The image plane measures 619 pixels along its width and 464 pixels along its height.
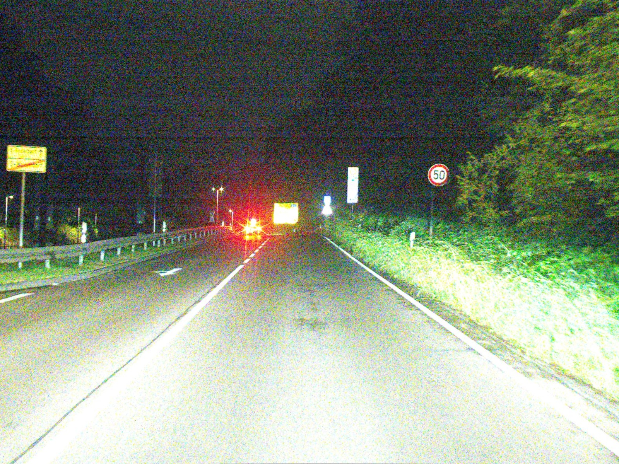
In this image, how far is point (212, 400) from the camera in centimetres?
1088

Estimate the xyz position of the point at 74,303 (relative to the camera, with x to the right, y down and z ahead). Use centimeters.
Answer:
(-406, 123, 2289)

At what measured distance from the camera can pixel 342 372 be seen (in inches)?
498

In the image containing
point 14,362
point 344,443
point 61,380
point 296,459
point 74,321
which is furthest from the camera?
point 74,321

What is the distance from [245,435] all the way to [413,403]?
208 cm

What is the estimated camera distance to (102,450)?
8551mm

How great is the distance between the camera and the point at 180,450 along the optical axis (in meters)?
8.51

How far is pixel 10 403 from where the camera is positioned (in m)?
10.7

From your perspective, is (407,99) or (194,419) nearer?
(194,419)

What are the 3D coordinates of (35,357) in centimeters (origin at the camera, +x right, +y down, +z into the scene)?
(-294, 134, 1424)

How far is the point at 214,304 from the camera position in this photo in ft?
73.2

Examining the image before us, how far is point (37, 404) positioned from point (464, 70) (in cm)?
3438

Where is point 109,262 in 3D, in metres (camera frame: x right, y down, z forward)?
(-5.74, 0.86, 38.04)

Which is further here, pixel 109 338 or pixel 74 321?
pixel 74 321

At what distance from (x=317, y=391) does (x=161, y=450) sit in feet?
9.71

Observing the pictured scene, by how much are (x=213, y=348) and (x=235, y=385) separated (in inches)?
135

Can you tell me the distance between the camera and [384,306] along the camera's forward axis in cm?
2156

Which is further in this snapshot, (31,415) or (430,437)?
(31,415)

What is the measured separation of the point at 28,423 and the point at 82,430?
2.04 feet

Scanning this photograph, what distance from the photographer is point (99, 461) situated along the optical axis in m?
8.20

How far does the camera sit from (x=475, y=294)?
19720 mm

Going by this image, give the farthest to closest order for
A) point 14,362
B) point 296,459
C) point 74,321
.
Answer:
point 74,321 → point 14,362 → point 296,459

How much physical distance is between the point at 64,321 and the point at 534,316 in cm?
711
